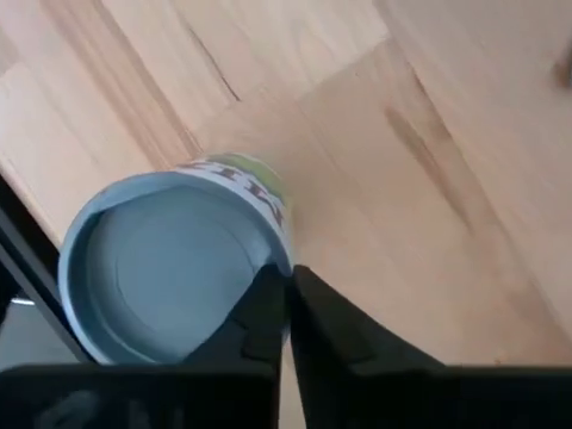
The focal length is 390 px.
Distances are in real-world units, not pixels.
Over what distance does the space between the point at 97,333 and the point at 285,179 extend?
0.10 metres

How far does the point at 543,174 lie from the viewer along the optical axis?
170mm

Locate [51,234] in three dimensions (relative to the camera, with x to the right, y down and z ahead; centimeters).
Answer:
(-11.9, 1.0, 18.7)

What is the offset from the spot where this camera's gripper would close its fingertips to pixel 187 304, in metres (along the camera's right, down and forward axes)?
(-0.029, 0.008, 0.001)

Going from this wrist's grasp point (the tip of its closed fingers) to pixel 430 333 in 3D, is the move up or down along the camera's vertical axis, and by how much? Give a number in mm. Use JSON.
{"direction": "down", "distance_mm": 37}

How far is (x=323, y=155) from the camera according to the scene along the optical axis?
17.2 cm

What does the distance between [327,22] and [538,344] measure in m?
0.17

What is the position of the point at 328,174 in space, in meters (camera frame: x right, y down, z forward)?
(0.018, -0.018, 0.174)

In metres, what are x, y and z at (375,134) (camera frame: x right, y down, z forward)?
(0.038, -0.034, 0.169)

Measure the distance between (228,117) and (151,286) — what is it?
0.09m

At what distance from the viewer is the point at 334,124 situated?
0.17 meters

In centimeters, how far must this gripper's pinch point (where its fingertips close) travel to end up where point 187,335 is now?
3.5

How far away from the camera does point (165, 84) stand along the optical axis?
16.8 centimetres

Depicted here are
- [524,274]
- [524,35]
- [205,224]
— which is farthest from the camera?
[524,274]

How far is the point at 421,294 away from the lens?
184 mm

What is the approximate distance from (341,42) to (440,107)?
0.160ft

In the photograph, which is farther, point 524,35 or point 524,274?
point 524,274

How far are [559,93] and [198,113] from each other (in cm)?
14.7

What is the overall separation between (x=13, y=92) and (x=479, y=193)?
21.5 centimetres

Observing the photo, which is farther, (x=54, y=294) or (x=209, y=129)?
(x=54, y=294)

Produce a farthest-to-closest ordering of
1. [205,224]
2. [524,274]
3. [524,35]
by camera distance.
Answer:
[524,274] → [524,35] → [205,224]

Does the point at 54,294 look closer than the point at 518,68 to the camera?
No

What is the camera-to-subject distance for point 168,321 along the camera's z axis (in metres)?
0.11

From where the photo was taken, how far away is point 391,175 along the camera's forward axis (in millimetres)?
173

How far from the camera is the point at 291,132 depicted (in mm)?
170

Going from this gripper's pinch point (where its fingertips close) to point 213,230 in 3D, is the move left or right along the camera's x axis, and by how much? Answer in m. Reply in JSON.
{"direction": "left", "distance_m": 0.021}

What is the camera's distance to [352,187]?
0.17 meters
